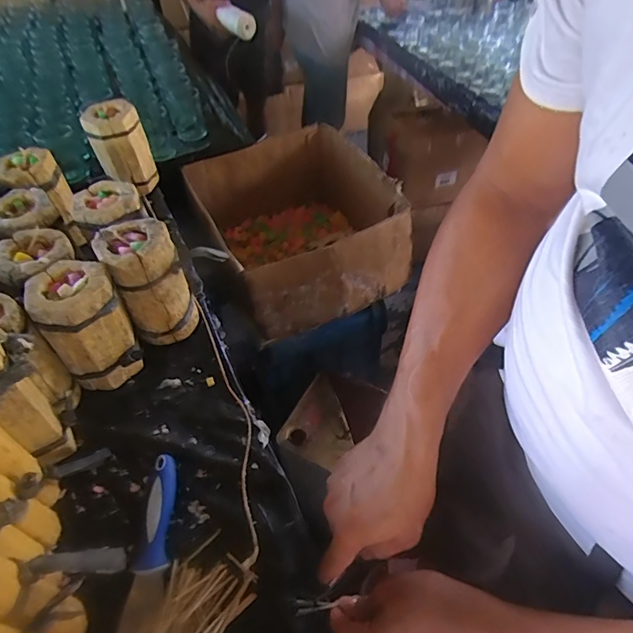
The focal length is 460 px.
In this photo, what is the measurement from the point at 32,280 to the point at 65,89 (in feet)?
2.360

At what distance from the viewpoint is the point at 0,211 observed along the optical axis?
62.7cm

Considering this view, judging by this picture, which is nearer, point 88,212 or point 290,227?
point 88,212

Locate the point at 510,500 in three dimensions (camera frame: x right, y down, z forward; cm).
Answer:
(32.6, 30.8, 76.6)

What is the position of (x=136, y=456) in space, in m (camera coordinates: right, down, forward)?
(-0.216, 0.168, 0.550)

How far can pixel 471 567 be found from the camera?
2.372 ft

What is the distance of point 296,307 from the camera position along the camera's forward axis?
88.1 centimetres

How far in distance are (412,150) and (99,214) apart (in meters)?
1.160

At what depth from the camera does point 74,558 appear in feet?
1.275

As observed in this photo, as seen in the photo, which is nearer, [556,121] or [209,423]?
[556,121]

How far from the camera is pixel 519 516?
0.749 metres

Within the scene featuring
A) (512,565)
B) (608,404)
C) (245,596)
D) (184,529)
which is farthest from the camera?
(512,565)

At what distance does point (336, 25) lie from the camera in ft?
5.060

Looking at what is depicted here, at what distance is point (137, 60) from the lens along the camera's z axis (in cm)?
110.8

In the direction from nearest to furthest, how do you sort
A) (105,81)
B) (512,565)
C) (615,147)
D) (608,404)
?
(615,147) → (608,404) → (512,565) → (105,81)

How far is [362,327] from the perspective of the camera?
108.9 centimetres

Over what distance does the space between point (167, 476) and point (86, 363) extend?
173 millimetres

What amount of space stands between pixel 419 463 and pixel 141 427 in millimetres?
365

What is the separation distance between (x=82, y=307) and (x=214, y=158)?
0.601 metres

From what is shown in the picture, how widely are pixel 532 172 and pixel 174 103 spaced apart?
3.155ft

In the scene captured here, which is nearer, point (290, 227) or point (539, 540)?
point (539, 540)

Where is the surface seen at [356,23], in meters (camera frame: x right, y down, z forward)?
(0.138, -1.022, 1.592)

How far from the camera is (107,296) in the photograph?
536 mm
